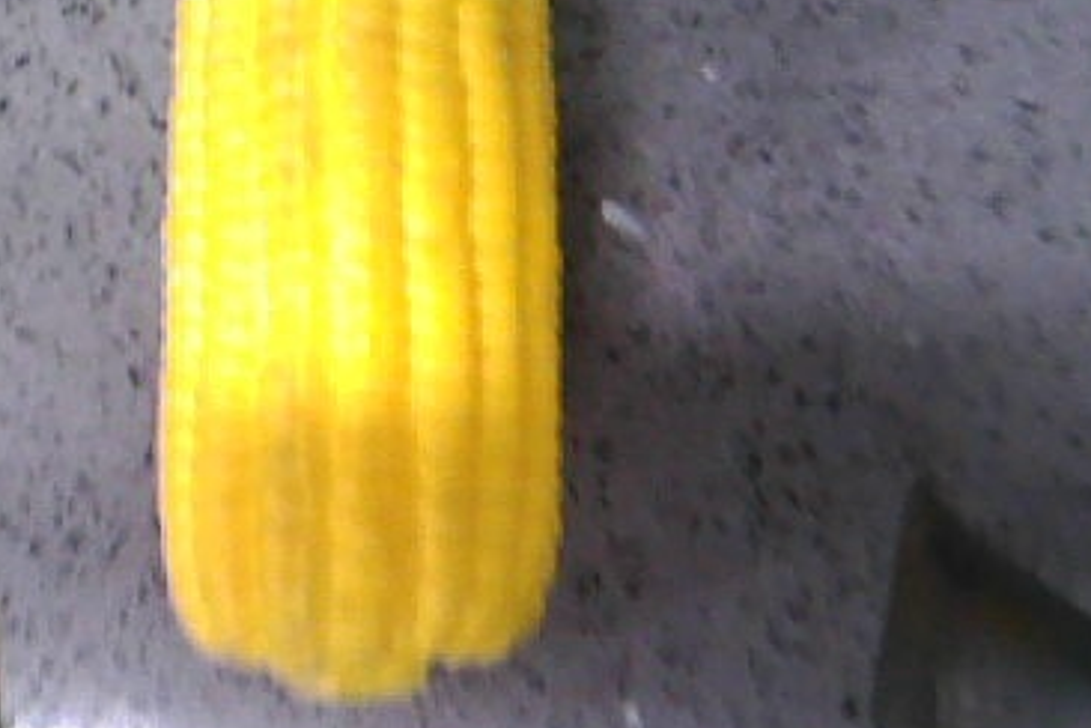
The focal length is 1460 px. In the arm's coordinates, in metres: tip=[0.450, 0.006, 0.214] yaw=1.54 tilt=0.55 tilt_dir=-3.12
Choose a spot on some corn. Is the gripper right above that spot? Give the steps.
Corn: at (362, 213)
Where the gripper would land: (453, 617)
Offset right in the image: about -0.009 m
Offset up in the image: about 0.047 m
Image right, in the arm's axes = (cos(yaw), sin(yaw)) = (cos(1.54), sin(1.54)) = (0.031, 1.000)
Image up, in the arm's axes = (-sin(yaw), cos(yaw)) = (-1.000, 0.031)
Move = offset right * image right + offset up * image up = -0.009 * (0.031, 1.000) + 0.047 * (-1.000, 0.031) = (-0.047, -0.008) m
Target = tip + move = (0.450, 0.006) + (-0.047, -0.008) = (0.403, -0.002) m
Distance to move = sqrt((-0.047)^2 + (-0.008)^2) = 0.048 m
Lined up (within 0.02 m)? 0.048 >= 0.02, so no
